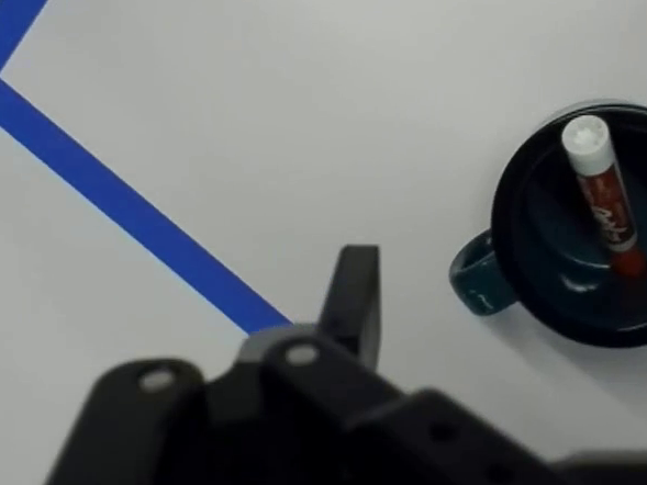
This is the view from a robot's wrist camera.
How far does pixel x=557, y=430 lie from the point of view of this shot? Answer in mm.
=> 447
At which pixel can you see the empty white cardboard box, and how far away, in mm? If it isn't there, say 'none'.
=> none
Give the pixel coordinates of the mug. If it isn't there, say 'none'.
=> x=616, y=335
